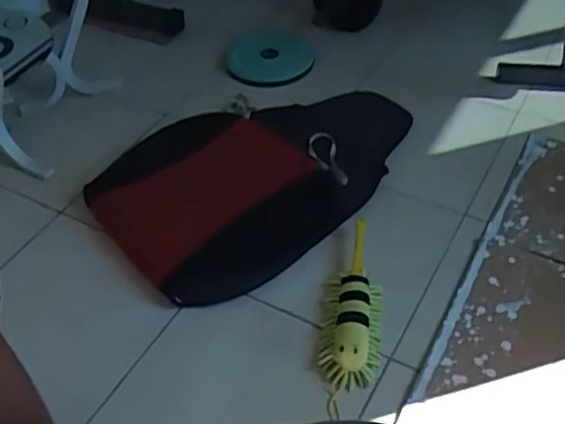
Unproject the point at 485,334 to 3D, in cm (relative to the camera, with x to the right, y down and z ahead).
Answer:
(36.2, 21.8, 113.9)

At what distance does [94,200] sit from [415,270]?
70.0cm

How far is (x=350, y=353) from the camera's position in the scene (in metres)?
1.079

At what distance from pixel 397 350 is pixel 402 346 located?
14 mm

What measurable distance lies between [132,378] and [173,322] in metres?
0.125

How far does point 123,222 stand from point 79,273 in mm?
164

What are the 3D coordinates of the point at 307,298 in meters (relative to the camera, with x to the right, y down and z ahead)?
(0.047, 0.165, 1.211)

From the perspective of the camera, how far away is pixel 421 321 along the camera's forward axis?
3.827 feet

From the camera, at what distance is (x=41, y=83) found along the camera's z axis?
1625 mm

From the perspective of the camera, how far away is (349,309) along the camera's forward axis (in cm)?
114.1

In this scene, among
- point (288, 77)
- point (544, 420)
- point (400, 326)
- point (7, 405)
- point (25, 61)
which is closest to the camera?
point (7, 405)

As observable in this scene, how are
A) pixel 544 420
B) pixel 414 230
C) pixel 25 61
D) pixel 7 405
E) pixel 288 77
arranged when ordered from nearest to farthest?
pixel 7 405 < pixel 544 420 < pixel 414 230 < pixel 25 61 < pixel 288 77

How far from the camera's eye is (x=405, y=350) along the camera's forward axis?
111.9cm

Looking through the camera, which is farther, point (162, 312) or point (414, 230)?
point (414, 230)

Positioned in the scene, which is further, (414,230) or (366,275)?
(414,230)

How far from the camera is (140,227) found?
52.76 inches

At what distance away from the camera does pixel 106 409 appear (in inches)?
43.07

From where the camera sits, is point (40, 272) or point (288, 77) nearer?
point (40, 272)

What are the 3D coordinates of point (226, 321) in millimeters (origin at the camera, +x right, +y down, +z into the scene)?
(-104, 204, 1183)

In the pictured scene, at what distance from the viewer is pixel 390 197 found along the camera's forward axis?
1384 mm

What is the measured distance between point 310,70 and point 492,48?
0.528 meters

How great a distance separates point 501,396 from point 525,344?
0.391 feet

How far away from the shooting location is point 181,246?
52.53 inches
